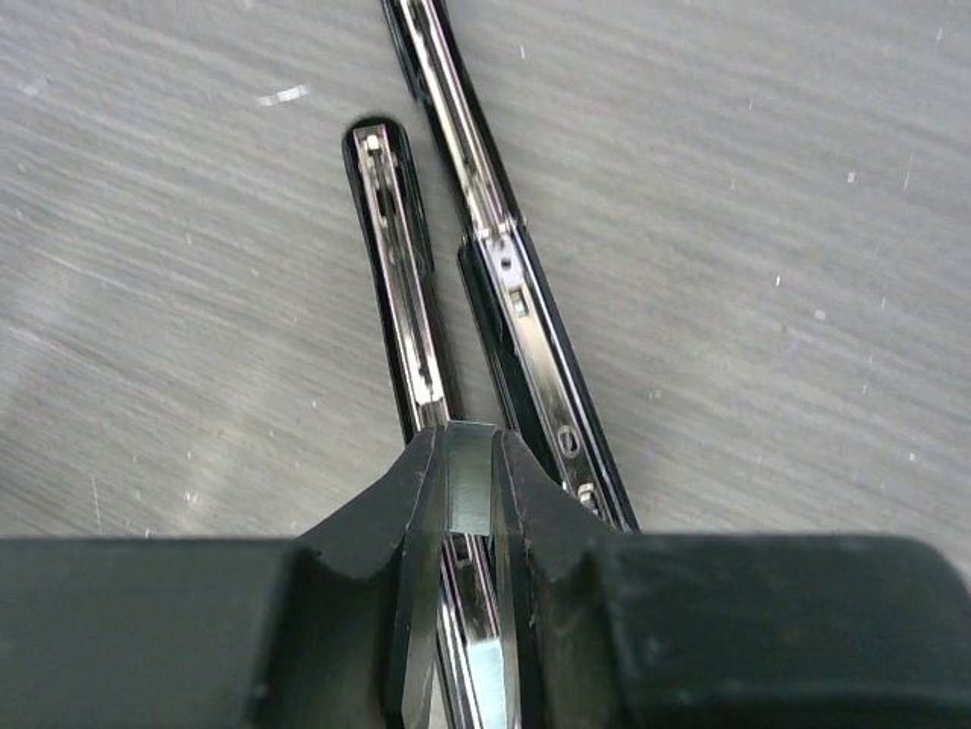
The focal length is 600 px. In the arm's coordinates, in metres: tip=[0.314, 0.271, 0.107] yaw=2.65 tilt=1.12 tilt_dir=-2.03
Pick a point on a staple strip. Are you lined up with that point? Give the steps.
Staple strip: pixel (472, 494)
Going straight down, the gripper lands at: (468, 442)
Offset right in the image ≈ 0.001 m
Offset up in the image ≈ -0.012 m
Image right, in the arm's axes = (cos(yaw), sin(yaw)) = (cos(2.65), sin(2.65)) = (-0.882, 0.472)
Image up, in the arm's axes = (-sin(yaw), cos(yaw)) = (-0.472, -0.882)
Move = offset right × image right + offset up × image up = 0.001 × (-0.882, 0.472) + (-0.012) × (-0.472, -0.882) = (0.005, 0.011) m
New position = tip + move = (0.314, 0.271) + (0.005, 0.011) = (0.319, 0.282) m
Length of the move = √(0.005² + 0.011²) = 0.012 m
Lined up (within 0.02 m)? 0.012 < 0.02, so yes
